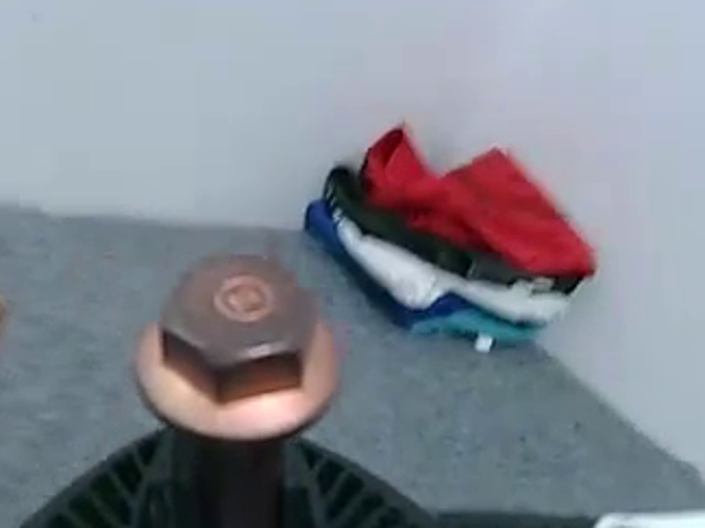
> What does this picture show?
It shows a copper-coloured hex bolt close to the camera, with a heap of colourful fabric in the corner behind it.
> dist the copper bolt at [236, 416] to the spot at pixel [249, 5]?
561 mm or so.
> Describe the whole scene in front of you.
A copper-coloured hex-headed bolt stands in the foreground, above a dark ribbed curved part. Behind it, a crumpled pile of fabric in red, black, white, blue and teal lies on a grey surface. The pile sits in a corner between pale walls.
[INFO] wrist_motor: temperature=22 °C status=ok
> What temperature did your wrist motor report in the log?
The log reports a wrist motor temperature of 22 °C.
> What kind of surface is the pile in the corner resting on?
A grey, carpet-like surface
